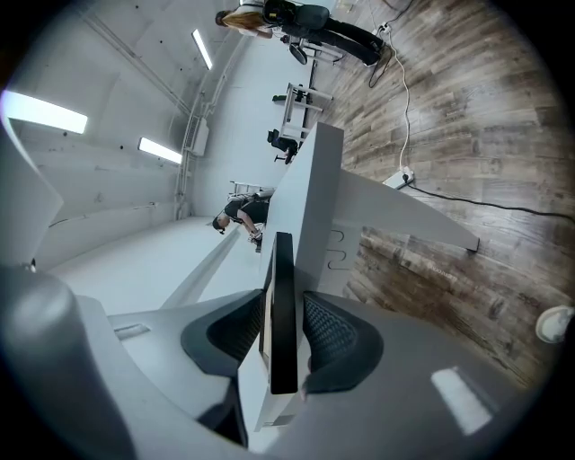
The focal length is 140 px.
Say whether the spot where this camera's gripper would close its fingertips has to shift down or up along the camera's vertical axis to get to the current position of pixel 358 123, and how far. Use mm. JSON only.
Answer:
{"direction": "up", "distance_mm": 1071}

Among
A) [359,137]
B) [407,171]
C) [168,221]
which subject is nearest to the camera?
[407,171]

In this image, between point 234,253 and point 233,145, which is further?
point 233,145

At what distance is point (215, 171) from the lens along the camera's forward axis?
3406 millimetres

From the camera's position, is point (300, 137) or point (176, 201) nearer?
point (176, 201)

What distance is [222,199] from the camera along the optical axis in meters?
3.588

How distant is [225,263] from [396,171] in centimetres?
206.3

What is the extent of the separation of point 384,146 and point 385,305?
1.031 meters

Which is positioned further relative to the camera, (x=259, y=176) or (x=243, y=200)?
(x=259, y=176)

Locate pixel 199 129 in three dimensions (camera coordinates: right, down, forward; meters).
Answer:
(-2.125, -2.443, 2.608)

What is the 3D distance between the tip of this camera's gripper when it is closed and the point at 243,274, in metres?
1.669

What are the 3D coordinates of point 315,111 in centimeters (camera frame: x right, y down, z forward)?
(65.8, -257.5, 243.8)

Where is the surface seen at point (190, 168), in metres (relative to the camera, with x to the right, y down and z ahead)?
(-2.619, -1.659, 3.148)

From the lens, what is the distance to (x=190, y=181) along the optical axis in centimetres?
325.7

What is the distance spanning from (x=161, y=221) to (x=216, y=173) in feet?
6.241

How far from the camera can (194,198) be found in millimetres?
3483

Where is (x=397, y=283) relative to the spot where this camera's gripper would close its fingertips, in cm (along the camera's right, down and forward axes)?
(62.1, 25.0, 49.3)

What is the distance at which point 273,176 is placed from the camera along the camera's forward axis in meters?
3.590

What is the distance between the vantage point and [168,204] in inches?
98.55

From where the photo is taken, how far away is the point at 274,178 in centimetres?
360.3

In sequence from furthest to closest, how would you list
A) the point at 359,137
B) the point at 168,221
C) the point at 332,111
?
the point at 168,221 → the point at 332,111 → the point at 359,137

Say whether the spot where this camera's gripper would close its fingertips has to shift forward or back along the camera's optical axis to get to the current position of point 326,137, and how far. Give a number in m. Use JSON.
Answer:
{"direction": "back", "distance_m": 0.021}

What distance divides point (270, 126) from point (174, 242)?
3.678m

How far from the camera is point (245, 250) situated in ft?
7.698

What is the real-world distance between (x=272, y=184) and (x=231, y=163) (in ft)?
4.246

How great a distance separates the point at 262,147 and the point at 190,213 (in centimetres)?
278.7

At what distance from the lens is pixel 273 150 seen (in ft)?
11.324
